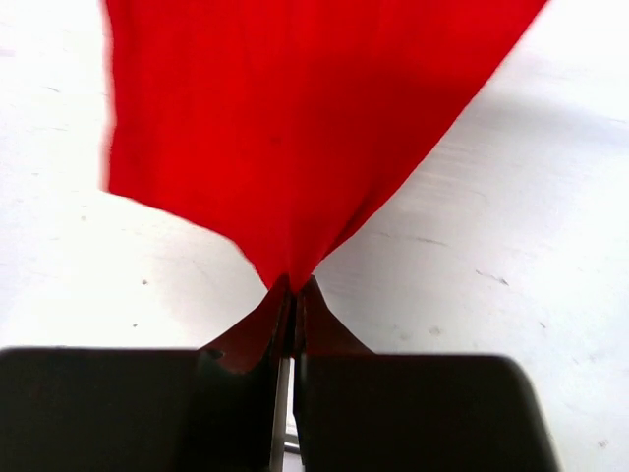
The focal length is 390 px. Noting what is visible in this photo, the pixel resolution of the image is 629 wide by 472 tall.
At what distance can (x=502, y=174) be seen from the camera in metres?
0.16

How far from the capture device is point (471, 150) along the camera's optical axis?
0.503 ft

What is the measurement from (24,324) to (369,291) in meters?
0.22

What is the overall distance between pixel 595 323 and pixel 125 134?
0.768 ft

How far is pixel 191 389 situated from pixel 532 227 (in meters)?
0.17

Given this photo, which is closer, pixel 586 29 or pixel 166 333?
pixel 586 29

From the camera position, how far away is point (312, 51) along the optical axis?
14.3 cm

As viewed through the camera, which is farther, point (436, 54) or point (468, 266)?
point (468, 266)

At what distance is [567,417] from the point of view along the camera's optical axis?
20.9cm

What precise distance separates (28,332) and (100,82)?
0.581 feet

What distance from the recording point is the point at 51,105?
0.17 metres

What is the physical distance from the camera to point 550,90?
13.9 cm

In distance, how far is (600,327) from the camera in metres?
0.18

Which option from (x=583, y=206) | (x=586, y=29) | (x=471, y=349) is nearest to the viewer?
(x=586, y=29)

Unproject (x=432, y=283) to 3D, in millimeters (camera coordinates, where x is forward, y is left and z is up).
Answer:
(184, -56, -20)

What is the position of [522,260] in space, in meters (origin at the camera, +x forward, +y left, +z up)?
(0.171, -0.093, -0.008)

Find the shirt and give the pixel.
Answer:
[290,265]

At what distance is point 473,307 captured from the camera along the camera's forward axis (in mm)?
186
